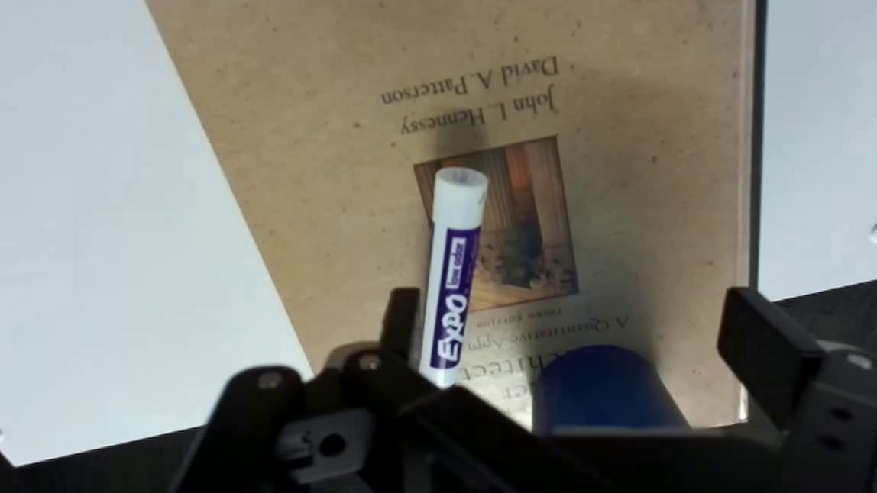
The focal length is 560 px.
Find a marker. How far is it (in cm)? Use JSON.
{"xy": [452, 284], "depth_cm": 20.8}
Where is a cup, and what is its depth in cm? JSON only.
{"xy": [605, 391], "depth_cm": 21.4}
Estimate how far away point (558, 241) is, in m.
0.219
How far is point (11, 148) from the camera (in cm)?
29.6
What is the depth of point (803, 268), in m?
0.335
